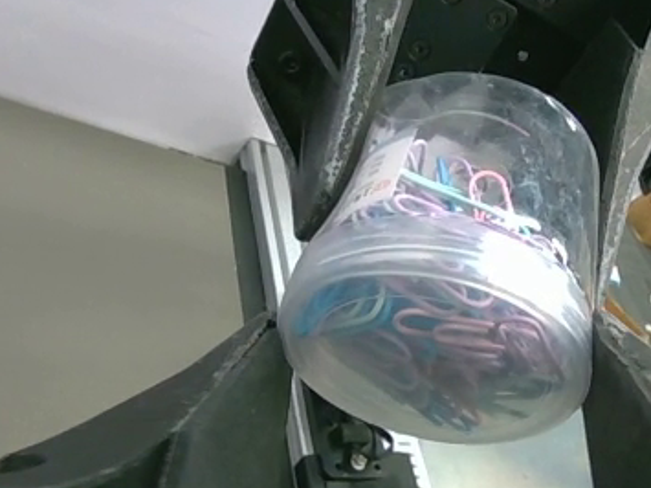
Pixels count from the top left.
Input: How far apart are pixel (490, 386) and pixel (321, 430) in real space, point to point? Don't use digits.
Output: Five hundred fourteen millimetres.
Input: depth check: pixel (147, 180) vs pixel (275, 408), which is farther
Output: Pixel (147, 180).
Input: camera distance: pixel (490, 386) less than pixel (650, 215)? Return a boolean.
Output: True
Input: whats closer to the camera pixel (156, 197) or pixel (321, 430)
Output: Pixel (321, 430).
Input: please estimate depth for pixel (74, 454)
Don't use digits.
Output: Eighty-one millimetres.
